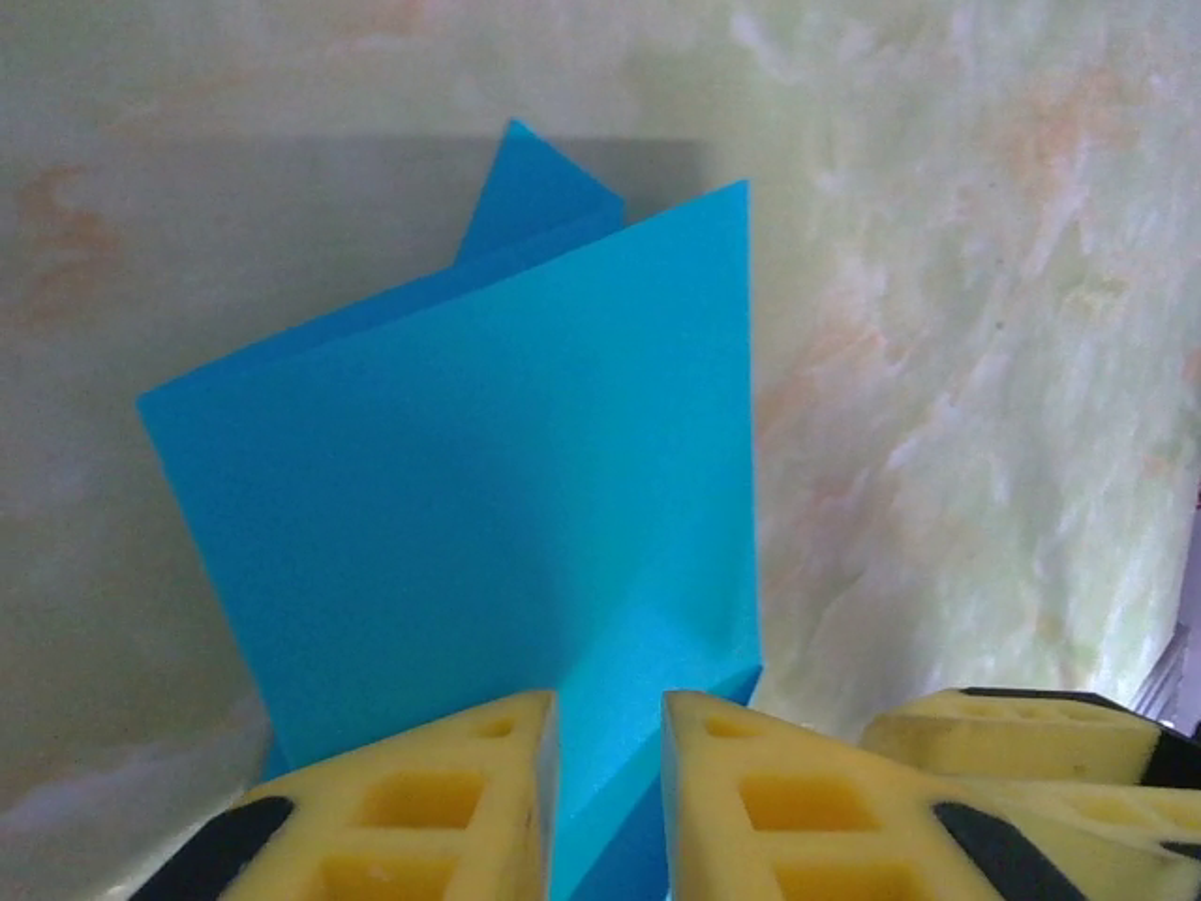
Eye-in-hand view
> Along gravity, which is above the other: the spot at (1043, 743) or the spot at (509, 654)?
It's the spot at (1043, 743).
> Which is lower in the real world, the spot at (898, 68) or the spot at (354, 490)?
The spot at (898, 68) is lower.
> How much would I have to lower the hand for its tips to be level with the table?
I'd estimate 2.5 centimeters.
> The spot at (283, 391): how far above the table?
Its height is 2.4 centimeters.
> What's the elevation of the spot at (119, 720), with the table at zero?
Its height is 0.0 centimeters.
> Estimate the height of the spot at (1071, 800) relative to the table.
Its height is 6.1 centimeters.
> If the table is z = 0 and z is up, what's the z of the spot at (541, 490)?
It's 2.5 centimeters up.
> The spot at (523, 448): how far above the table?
It's 2.5 centimeters up.
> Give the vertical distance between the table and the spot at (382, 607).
Its height is 2.5 centimeters.
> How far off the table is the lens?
The camera is at 8.9 centimeters.
